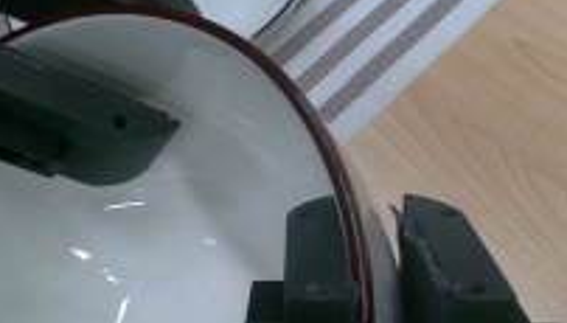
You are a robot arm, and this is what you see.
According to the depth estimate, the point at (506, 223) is 0.256 m from the camera.
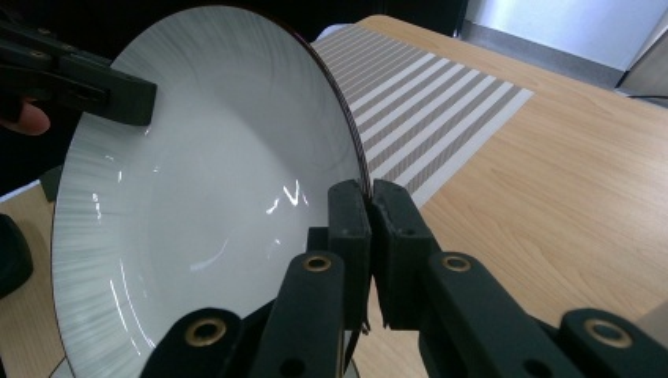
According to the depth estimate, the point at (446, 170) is 0.330 m from the camera.
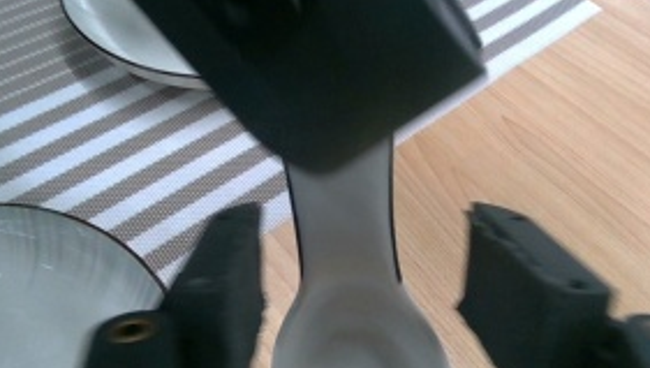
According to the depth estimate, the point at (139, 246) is 0.236 m from the camera.
